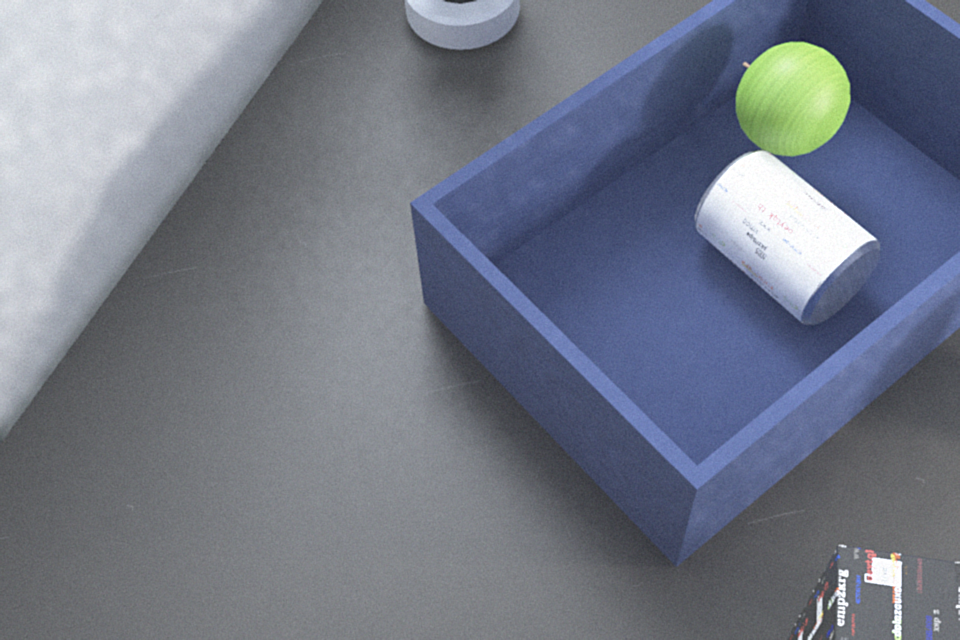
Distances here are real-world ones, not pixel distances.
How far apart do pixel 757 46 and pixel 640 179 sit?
0.136 m

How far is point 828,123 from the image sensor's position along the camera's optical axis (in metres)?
0.862

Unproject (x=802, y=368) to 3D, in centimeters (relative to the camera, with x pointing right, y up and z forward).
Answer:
(22.1, -3.3, 87.6)

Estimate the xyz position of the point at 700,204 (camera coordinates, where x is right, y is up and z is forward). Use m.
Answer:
(0.153, 0.080, 0.890)

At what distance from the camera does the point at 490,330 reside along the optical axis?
83.4cm

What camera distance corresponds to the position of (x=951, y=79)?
90.0cm

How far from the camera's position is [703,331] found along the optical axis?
0.894 metres

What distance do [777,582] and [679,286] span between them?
0.736ft

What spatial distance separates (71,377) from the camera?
897 millimetres

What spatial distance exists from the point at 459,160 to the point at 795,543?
383mm

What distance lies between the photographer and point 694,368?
0.879 meters

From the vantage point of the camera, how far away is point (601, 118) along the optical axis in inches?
34.87

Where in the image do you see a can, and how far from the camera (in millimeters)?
(786,236), 851 millimeters

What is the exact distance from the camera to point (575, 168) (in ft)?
2.986

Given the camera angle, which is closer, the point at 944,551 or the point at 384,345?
the point at 944,551

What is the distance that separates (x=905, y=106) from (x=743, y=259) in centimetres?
19.6

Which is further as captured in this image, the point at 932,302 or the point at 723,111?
the point at 723,111

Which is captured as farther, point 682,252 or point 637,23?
point 637,23
